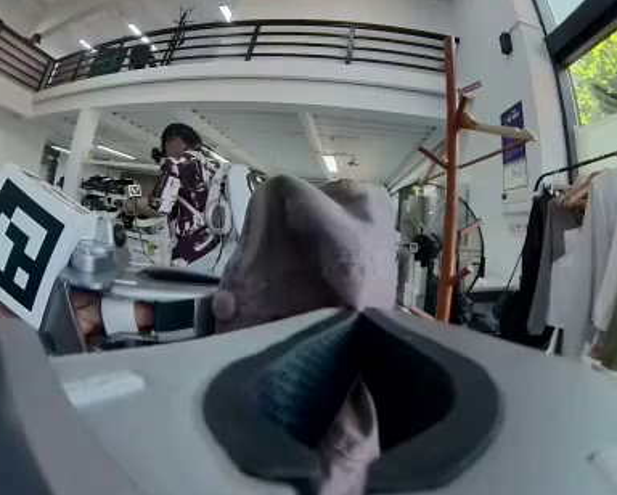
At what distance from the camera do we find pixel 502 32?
1.098 meters

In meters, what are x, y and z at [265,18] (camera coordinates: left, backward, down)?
(0.755, -2.425, -2.999)

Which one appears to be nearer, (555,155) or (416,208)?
(555,155)

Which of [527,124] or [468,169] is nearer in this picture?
[527,124]

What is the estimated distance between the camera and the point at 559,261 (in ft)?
2.505

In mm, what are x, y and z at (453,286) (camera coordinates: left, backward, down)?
(-336, -518, 107)

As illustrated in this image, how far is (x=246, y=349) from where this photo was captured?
3.21 inches

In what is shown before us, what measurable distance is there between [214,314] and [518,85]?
2.165 m

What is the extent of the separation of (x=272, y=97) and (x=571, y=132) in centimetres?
268.2

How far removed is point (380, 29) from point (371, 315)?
340.9 cm

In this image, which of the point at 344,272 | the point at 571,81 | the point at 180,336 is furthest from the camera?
the point at 571,81

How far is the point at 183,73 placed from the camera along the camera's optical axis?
2.353 m

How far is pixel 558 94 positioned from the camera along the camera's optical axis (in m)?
0.894

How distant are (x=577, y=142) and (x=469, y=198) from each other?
1.161 meters

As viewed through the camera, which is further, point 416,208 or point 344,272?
point 416,208

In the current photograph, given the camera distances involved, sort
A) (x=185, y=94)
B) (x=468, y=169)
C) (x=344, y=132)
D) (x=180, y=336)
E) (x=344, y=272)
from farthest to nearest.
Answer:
1. (x=344, y=132)
2. (x=185, y=94)
3. (x=468, y=169)
4. (x=180, y=336)
5. (x=344, y=272)

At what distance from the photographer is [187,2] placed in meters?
2.757

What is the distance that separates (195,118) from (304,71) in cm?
224.6

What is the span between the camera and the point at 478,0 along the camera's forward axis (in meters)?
1.287

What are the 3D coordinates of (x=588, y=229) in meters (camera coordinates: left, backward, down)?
(-1.049, -0.557, -0.001)

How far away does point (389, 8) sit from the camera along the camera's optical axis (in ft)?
6.935

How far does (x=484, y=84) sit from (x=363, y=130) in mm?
1930

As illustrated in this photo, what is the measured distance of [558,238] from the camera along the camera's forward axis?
2.504 ft
